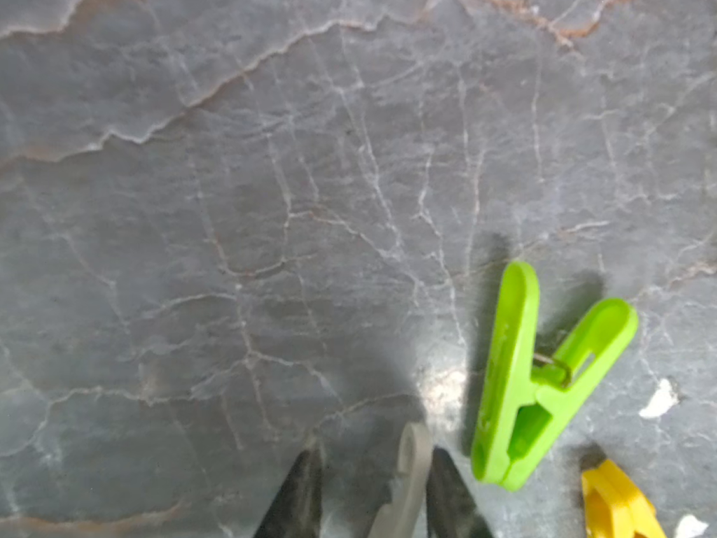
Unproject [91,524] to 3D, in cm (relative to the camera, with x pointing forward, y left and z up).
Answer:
(9.8, 5.7, -5.0)

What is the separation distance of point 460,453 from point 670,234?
2.74 inches

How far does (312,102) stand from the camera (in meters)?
0.081

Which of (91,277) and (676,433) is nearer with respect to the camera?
(91,277)

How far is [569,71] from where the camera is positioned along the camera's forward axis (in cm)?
8.6

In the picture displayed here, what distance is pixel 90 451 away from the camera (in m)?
0.093

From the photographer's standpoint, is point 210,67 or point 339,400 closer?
point 210,67

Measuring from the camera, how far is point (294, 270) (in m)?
0.089

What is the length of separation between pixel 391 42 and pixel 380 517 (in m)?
0.099

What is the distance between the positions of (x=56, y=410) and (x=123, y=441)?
1.4 cm

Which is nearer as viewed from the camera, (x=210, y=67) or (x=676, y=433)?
(x=210, y=67)

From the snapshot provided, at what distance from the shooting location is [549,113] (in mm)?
88

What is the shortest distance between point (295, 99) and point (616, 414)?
0.106 meters

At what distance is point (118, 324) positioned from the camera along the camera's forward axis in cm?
8.7

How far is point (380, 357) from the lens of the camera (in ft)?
0.319

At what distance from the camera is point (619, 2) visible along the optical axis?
0.275 ft

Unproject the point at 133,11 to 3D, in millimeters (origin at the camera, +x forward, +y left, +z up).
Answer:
(73, 40, 43)

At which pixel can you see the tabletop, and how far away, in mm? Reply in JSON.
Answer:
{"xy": [206, 143], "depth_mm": 80}
